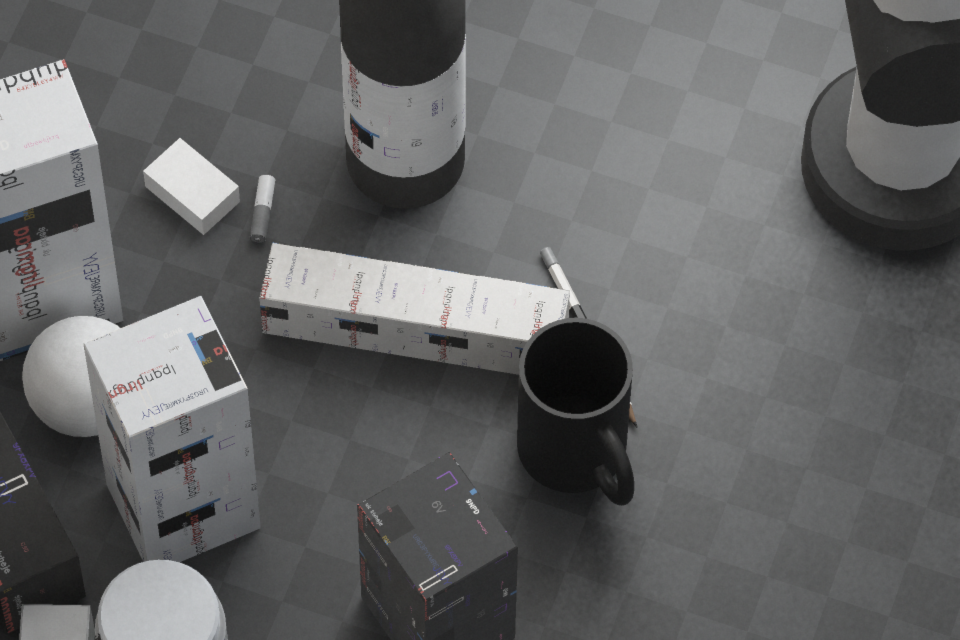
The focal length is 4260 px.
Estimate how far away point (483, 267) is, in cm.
268.0
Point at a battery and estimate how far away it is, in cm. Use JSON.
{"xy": [262, 208], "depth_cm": 268.7}
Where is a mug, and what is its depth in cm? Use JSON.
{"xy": [576, 409], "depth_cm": 262.9}
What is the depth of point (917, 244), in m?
2.68
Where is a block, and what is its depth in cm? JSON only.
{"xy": [191, 186], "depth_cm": 268.4}
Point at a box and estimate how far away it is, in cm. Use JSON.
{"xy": [174, 433], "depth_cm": 243.5}
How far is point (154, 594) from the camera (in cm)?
244.8
